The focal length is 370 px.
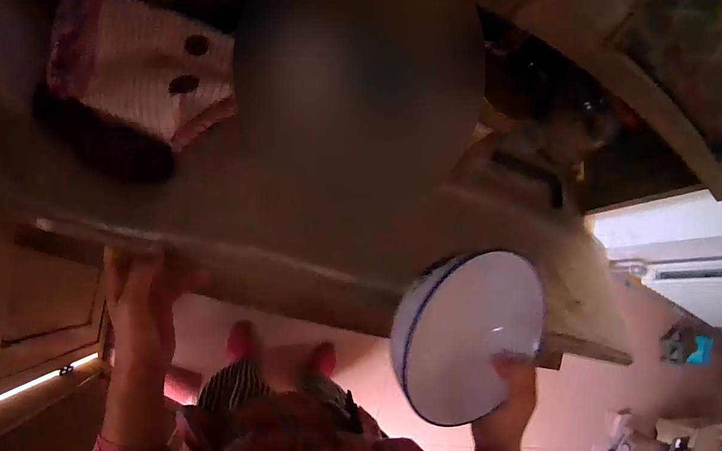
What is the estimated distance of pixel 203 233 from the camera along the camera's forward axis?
0.336 m

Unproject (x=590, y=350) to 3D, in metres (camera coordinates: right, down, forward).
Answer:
(0.301, 0.144, 0.390)

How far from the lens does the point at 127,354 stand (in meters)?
0.244

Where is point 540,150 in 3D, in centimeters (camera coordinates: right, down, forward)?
(31.1, -13.7, 58.0)

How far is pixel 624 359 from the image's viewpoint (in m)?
0.406

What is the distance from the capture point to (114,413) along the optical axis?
240 millimetres

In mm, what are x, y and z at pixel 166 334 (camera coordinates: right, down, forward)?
(-171, 93, 284)

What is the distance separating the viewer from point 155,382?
10.68 inches

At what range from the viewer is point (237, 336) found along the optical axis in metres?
1.179

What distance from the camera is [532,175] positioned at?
577mm

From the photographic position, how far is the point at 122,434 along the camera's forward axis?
0.773ft

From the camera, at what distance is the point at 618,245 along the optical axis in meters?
1.632
